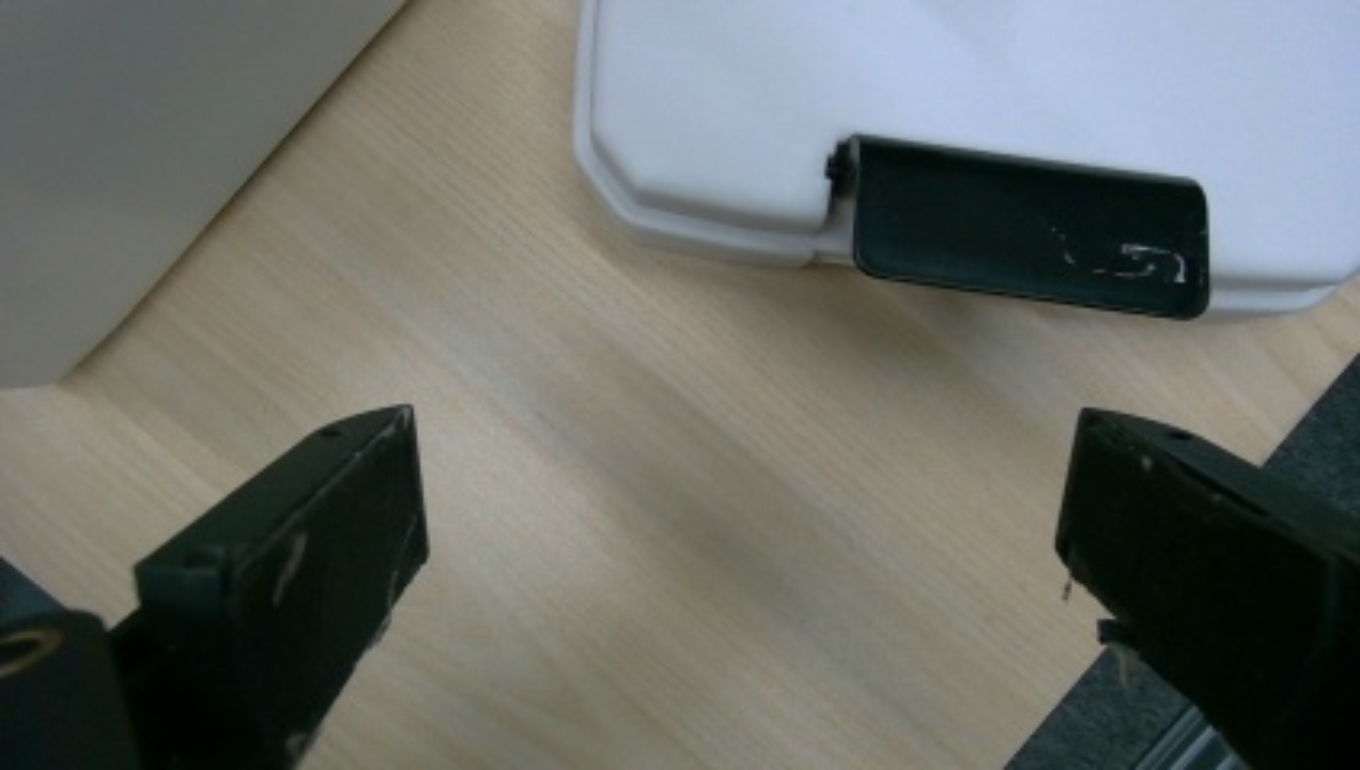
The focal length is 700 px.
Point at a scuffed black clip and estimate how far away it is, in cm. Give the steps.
Pixel: (1082, 235)
Edge pixels: (855, 205), (1208, 253)
Size in the image = √((1208 - 855)² + (253 - 205)²) = 356 px
Real size ≈ 6.6 cm
Depth = focal length · real size / size in the image = 700 · 6.6 / 356 = 13.0 cm
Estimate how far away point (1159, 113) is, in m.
0.141
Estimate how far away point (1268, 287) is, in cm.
14.7
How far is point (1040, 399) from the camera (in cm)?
17.2
